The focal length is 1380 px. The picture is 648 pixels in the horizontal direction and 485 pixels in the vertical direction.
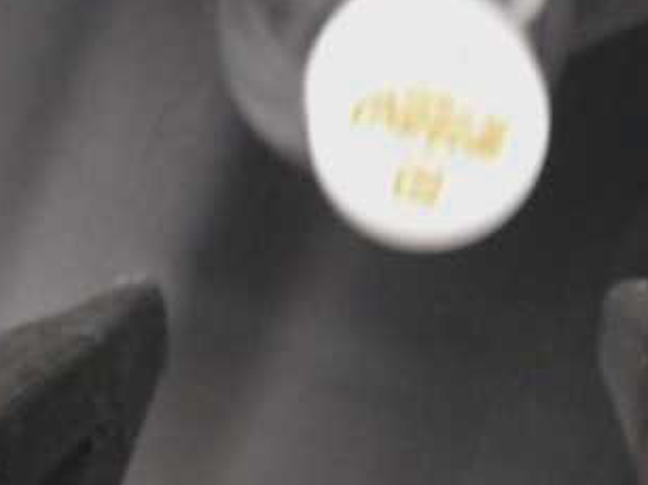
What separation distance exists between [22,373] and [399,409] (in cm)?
28.3

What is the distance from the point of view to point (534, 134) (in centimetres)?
17.1

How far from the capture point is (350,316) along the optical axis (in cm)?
38.3

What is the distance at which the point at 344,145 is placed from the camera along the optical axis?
170 mm

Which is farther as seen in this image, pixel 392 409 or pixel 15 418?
pixel 392 409

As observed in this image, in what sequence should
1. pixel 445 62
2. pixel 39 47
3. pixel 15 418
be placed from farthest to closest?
pixel 39 47 → pixel 445 62 → pixel 15 418

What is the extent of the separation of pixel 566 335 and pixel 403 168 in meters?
0.225

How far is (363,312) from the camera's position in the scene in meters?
0.383

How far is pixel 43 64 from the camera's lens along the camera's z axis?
1.186 ft

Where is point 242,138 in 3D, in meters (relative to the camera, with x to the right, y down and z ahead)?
(-0.022, -0.028, 0.367)

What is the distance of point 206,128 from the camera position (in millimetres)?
366

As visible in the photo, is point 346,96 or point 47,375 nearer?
point 47,375

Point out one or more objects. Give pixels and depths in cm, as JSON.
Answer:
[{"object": "bottle cap", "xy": [426, 109], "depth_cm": 16.9}]

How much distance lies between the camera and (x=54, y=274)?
0.378m

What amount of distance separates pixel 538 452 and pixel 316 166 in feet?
0.789

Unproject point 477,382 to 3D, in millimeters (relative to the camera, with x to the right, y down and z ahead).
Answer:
(44, 40, 389)

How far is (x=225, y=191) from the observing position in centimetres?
37.2

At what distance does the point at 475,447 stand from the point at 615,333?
251mm
